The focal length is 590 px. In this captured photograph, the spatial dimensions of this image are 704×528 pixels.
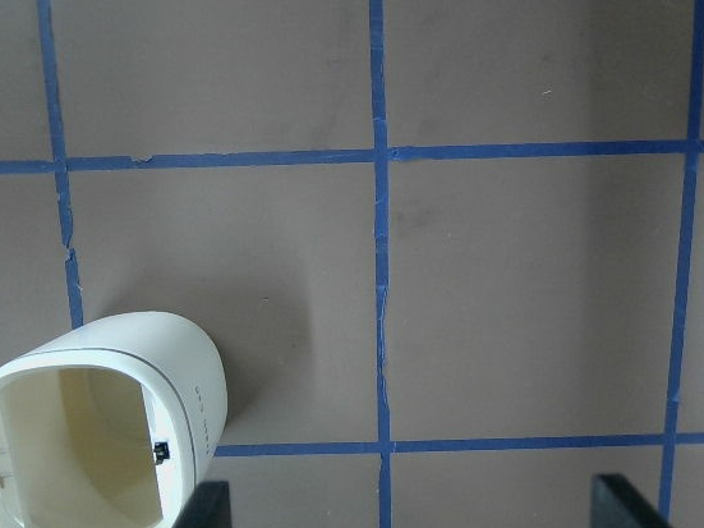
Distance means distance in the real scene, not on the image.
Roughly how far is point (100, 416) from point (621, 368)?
424 millimetres

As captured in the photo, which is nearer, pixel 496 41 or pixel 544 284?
pixel 496 41

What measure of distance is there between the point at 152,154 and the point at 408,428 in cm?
29.6

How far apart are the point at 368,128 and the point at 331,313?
0.146 m

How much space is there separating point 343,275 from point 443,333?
9.3 centimetres

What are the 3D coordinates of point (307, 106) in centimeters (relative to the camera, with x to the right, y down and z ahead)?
(-3.3, -11.7, 44.1)

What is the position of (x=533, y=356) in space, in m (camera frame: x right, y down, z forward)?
(0.146, 0.074, 0.472)

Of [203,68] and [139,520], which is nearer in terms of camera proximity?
[139,520]

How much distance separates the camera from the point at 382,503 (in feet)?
1.628

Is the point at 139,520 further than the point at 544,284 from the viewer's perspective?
No

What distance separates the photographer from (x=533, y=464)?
48.8 centimetres

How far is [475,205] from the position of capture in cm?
45.1

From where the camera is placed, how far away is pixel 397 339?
472 millimetres

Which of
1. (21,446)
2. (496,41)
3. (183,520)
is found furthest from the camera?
(496,41)

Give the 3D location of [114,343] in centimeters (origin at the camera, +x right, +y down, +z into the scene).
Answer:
(-14.5, 4.8, 36.4)

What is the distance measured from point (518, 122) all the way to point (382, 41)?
116 millimetres

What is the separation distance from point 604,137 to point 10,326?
0.484 m

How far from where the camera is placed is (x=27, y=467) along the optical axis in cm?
37.9

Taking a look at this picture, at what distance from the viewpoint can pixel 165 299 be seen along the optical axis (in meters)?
0.469

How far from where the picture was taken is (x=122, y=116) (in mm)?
445

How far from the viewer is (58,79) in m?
0.439

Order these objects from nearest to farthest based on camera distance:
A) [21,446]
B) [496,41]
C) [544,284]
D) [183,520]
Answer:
[183,520]
[21,446]
[496,41]
[544,284]

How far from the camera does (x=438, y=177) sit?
0.448m
